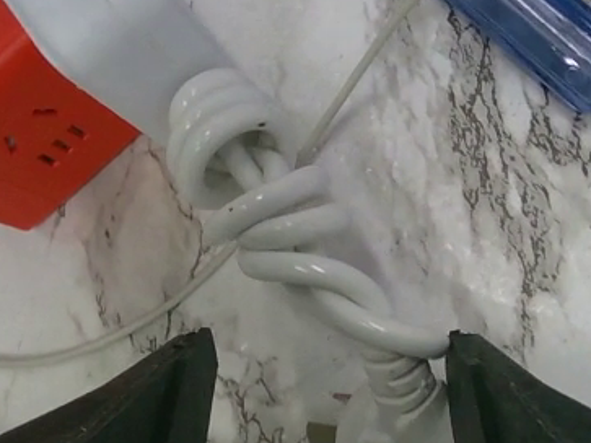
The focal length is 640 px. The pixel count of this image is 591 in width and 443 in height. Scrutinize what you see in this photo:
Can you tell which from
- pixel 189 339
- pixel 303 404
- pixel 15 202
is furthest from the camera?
pixel 15 202

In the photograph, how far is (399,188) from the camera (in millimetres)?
189

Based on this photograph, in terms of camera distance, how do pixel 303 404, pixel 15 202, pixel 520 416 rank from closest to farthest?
pixel 520 416 < pixel 303 404 < pixel 15 202

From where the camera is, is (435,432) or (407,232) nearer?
(435,432)

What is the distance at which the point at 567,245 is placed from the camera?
0.17m

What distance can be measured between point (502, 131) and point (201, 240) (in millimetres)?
98

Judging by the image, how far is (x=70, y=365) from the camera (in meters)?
0.21

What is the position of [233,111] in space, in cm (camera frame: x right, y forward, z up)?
(-1.4, 14.9, 2.5)

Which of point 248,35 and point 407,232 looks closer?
point 407,232

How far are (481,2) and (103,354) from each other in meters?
0.16

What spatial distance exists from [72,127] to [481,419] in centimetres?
15.3

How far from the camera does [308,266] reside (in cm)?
13.5

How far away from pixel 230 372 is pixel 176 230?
0.162ft

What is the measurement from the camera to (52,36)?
138 millimetres

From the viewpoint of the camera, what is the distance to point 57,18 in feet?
0.45

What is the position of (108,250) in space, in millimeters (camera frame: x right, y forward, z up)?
(-61, 216, -10)

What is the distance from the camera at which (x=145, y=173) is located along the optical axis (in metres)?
0.22

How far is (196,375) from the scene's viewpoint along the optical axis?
0.13 meters

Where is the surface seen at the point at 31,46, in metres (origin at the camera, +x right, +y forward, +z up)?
(-0.066, 0.170, 0.044)

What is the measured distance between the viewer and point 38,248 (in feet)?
0.74

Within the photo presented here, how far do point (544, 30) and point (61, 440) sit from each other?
0.15 metres
